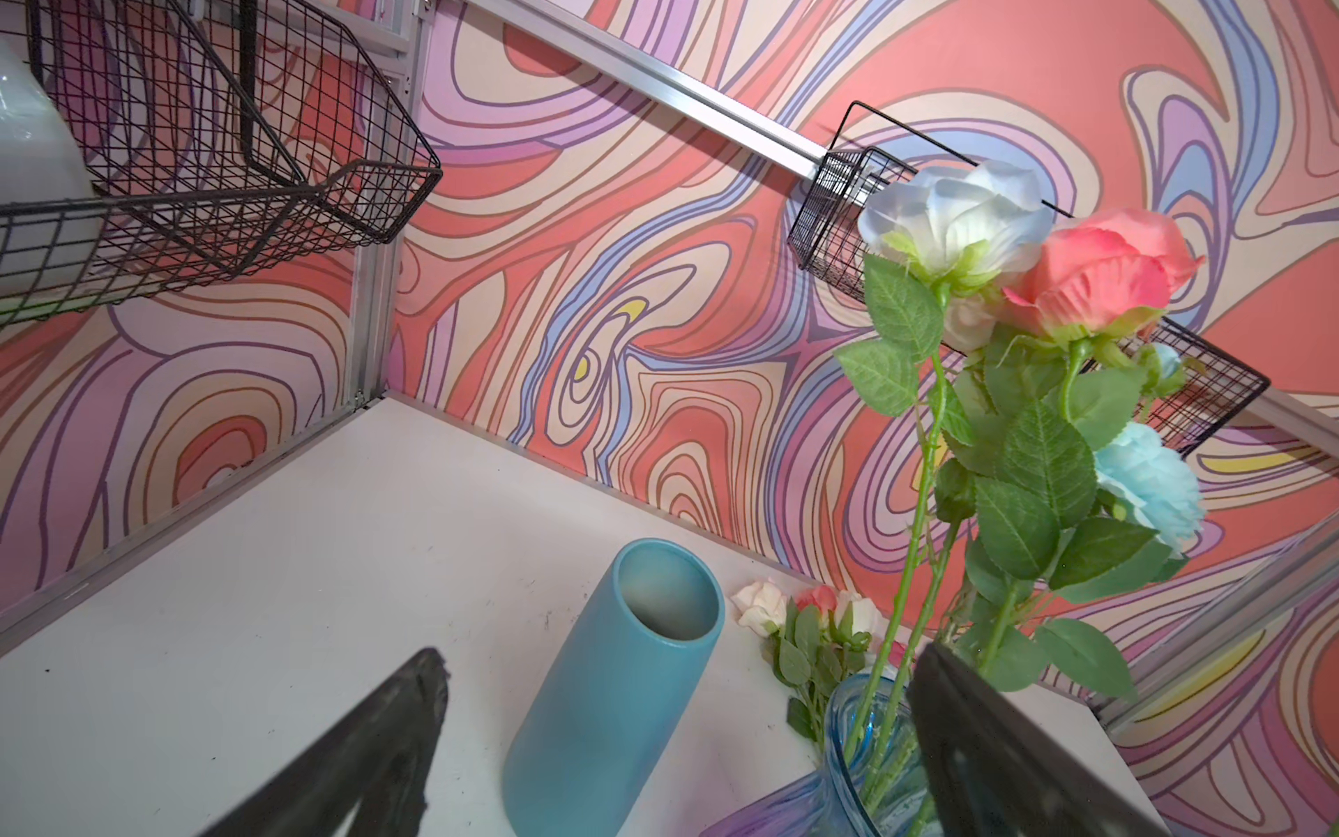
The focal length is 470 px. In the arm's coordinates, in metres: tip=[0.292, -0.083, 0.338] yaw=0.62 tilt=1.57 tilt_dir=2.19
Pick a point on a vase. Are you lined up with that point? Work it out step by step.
Vase: pixel (816, 806)
Spot straight below the gripper: below the picture
Offset right in the picture ~ 0.155 m
Offset up in the picture ~ 0.071 m
Picture right, in the arm's axes = (cos(yaw), sin(yaw)) = (cos(0.62), sin(0.62)) = (0.814, 0.581)
Picture up, in the arm's axes = (-sin(yaw), cos(yaw)) = (-0.581, 0.814)
Move = offset right * picture right + offset up * picture up = 0.155 * (0.814, 0.581) + 0.071 * (-0.581, 0.814) = (0.085, 0.148) m
Goal = tip + move = (0.292, -0.083) + (0.085, 0.148) = (0.377, 0.065) m
Distance to move = sqrt(0.085**2 + 0.148**2) = 0.171 m
Lined up (within 0.02 m)? 0.171 >= 0.02, so no
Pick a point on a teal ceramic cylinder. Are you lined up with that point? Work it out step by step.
Teal ceramic cylinder: pixel (588, 745)
Spot straight below the gripper: below the picture
Offset right in the picture ~ 0.040 m
Offset up in the picture ~ 0.099 m
Picture right, in the arm's axes = (cos(yaw), sin(yaw)) = (cos(0.62), sin(0.62)) = (0.814, 0.581)
Picture up, in the arm's axes = (-sin(yaw), cos(yaw)) = (-0.581, 0.814)
Move = offset right * picture right + offset up * picture up = 0.040 * (0.814, 0.581) + 0.099 * (-0.581, 0.814) = (-0.025, 0.104) m
Goal = tip + move = (0.292, -0.083) + (-0.025, 0.104) = (0.267, 0.021) m
Distance to move = sqrt((-0.025)**2 + 0.104**2) = 0.107 m
Lined up (within 0.02 m)? 0.107 >= 0.02, so no
